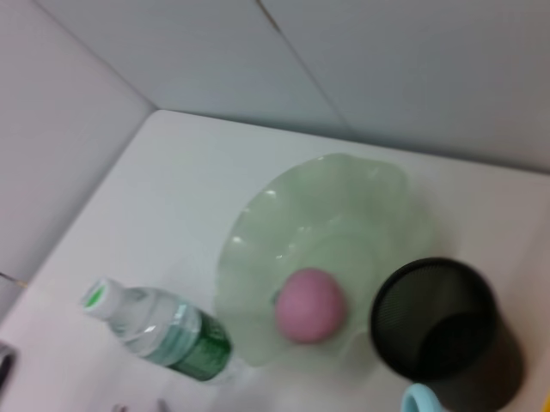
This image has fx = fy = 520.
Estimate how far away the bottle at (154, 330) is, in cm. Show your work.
True span ≈ 6.0 cm
Endpoints: (144, 358), (170, 292)
Span in pixels = sqrt((170 - 144)^2 + (358 - 292)^2) = 71 px
Depth = focal length * true span / span in pixels = 520 * 6.0 / 71 = 43.9 cm
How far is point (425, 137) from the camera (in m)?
0.527
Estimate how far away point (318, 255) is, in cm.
53.4
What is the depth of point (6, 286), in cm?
82.4
